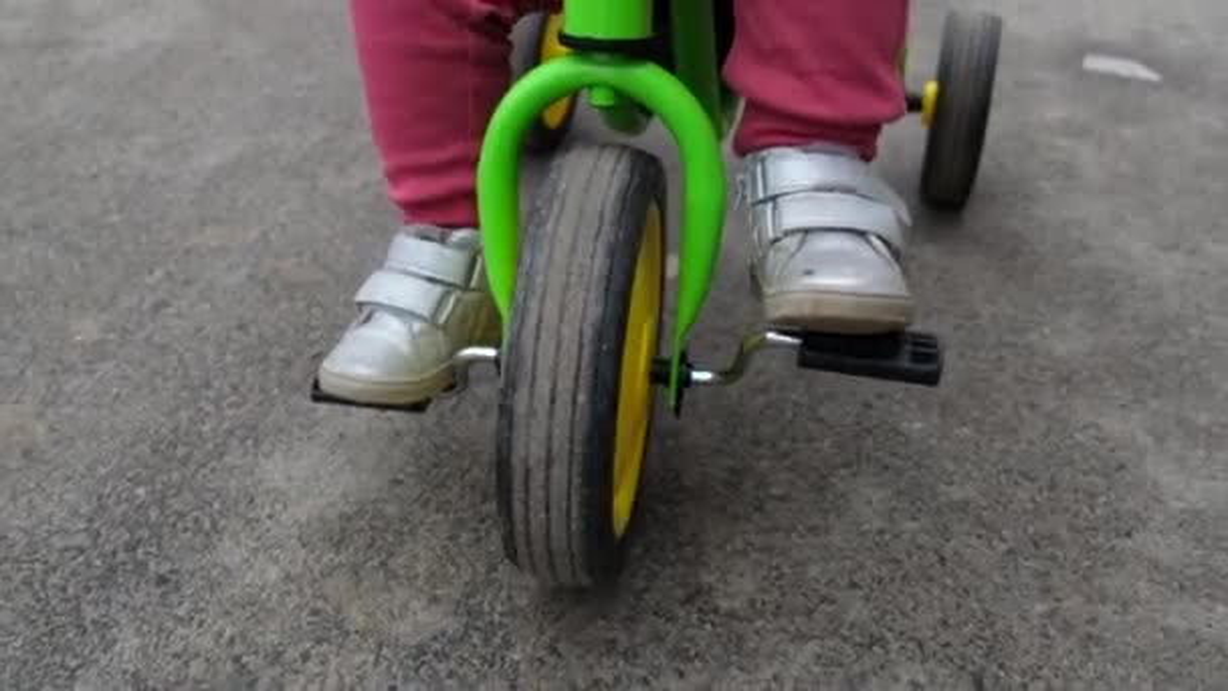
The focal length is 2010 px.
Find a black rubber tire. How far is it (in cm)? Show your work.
Pixel: (572, 364)
Edge pixels: (548, 586), (596, 146)
Size in the image = √((596 - 548)² + (586 - 146)²) = 443 px
True size ≈ 19.2 cm
Distance from the camera = focal length × true size / size in the image = 2010 × 19.2 / 443 = 87.1 cm
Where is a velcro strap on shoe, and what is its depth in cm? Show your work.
Pixel: (829, 217)
Edge pixels: (752, 211), (905, 229)
Size in the image = √((905 - 752)² + (229 - 211)²) = 154 px
True size ≈ 7.4 cm
Distance from the camera = focal length × true size / size in the image = 2010 × 7.4 / 154 = 96.6 cm
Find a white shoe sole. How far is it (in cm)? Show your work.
Pixel: (839, 312)
Edge pixels: (764, 310), (911, 316)
Size in the image = √((911 - 764)² + (316 - 310)²) = 147 px
True size ≈ 6.8 cm
Distance from the camera = focal length × true size / size in the image = 2010 × 6.8 / 147 = 93.0 cm
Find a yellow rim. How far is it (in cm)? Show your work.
Pixel: (639, 374)
Edge pixels: (619, 536), (655, 205)
Size in the image = √((655 - 619)² + (536 - 205)²) = 333 px
True size ≈ 15.8 cm
Distance from the camera = focal length × true size / size in the image = 2010 × 15.8 / 333 = 95.4 cm
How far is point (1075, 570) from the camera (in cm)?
100.0
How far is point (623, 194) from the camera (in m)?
0.891
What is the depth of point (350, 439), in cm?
109.5
